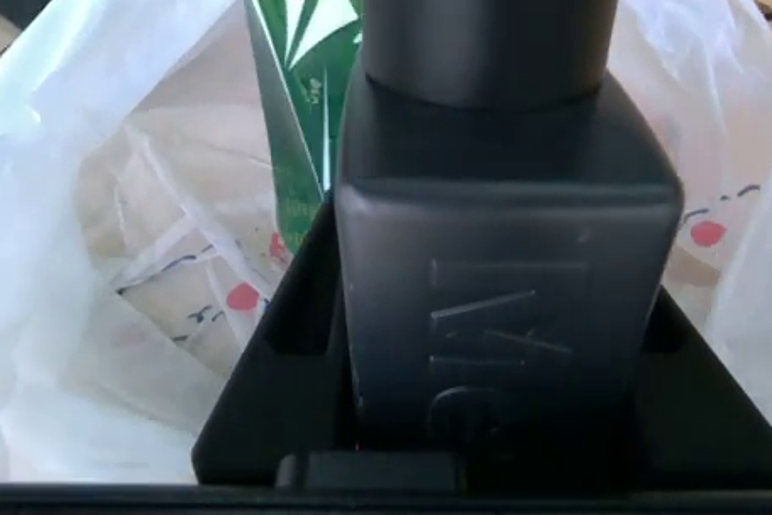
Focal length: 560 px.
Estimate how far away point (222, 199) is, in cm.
21.9
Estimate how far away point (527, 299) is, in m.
0.061
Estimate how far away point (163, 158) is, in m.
0.225
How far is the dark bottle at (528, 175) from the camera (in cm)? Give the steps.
Actual size ≈ 3.5 cm
Endpoints: (339, 175), (676, 175)
Size in pixels = 676 - 339 = 337 px
Depth = focal length · actual size / size in pixels = 560 · 3.5 / 337 = 5.8 cm
